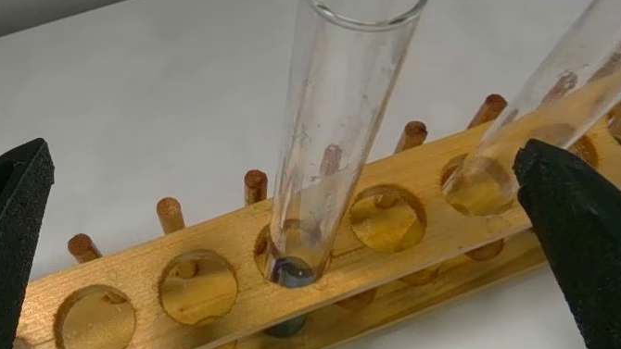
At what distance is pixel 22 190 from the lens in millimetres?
99

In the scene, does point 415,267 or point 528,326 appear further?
point 528,326

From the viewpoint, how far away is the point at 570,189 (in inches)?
4.29

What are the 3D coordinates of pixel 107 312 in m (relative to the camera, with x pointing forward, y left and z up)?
(0.162, 0.057, -0.039)

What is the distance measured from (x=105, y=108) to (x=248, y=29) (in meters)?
0.088

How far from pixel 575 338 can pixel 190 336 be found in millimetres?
169

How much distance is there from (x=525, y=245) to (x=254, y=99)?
0.140 meters

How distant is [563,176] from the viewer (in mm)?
113

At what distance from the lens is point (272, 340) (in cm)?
23.1

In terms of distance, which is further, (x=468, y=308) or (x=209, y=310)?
(x=468, y=308)

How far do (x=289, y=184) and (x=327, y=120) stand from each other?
28 millimetres

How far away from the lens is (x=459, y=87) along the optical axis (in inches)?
12.18

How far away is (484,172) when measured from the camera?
7.05 inches

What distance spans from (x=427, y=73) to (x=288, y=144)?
0.686 ft

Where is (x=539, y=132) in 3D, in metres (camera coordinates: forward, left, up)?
(0.155, -0.056, 0.010)

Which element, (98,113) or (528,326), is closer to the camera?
(528,326)

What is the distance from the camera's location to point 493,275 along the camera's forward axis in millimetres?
250

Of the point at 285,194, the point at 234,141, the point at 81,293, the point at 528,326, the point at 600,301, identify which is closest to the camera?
the point at 600,301

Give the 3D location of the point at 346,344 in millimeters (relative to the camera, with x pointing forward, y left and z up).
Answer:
(245, -14, -69)

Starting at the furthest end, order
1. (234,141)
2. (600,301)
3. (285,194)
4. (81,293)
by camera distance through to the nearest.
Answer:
1. (234,141)
2. (81,293)
3. (285,194)
4. (600,301)

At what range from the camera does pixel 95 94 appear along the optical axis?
0.970ft

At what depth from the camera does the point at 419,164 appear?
18.5 centimetres

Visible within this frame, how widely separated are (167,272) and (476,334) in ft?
0.463
